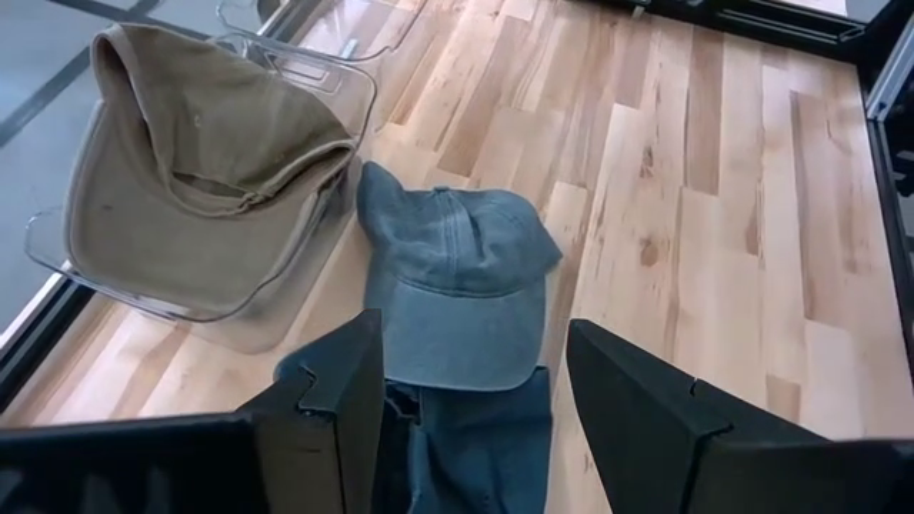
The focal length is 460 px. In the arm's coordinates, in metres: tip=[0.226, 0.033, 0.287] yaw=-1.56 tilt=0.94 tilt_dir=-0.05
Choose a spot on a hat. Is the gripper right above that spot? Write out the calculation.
Hat: at (464, 256)
Going straight down, the gripper lands at: (446, 491)
Gap right in the image ≈ 0.011 m
Gap up in the image ≈ 0.175 m
Image right, in the arm's axes = (cos(yaw), sin(yaw)) = (cos(-1.56), sin(-1.56)) = (0.011, -1.000)
Image up, in the arm's axes = (-sin(yaw), cos(yaw)) = (1.000, 0.011)
Move = gap right · image right + gap up · image up = 0.011 · (0.011, -1.000) + 0.175 · (1.000, 0.011) = (0.175, -0.009) m
New position = tip + move = (0.226, 0.033) + (0.175, -0.009) = (0.401, 0.024) m
Distance to move = √(0.175² + (-0.009)²) = 0.175 m
Lined up (within 0.02 m)? 0.175 ≥ 0.02, so no
